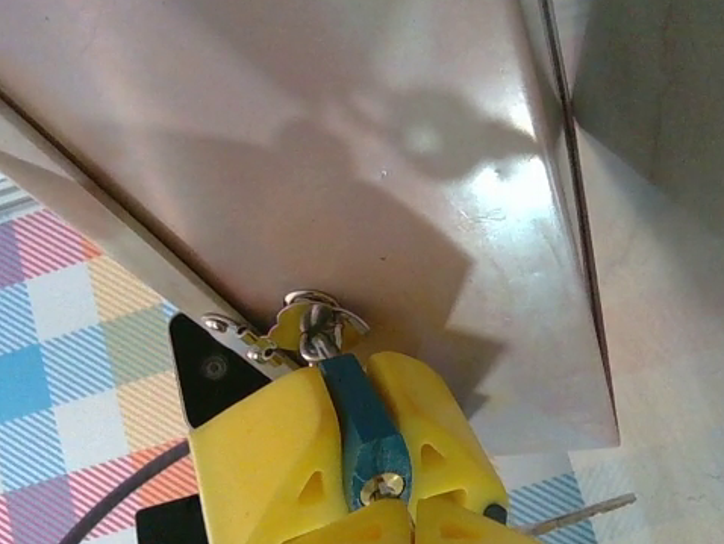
the point at (677, 253) further from lens than the point at (323, 202) yep
Quick one: depth of the key @ (364, 429)? 0.101 m
Please estimate how far the point at (135, 226) lies from the key @ (364, 429). 0.056 m
What depth does the camera see the point at (446, 472) at? 0.113 m
need distance the point at (312, 281) to the point at (446, 472) 0.047 m
Say how far the point at (323, 202) is from the point at (114, 220). 0.037 m
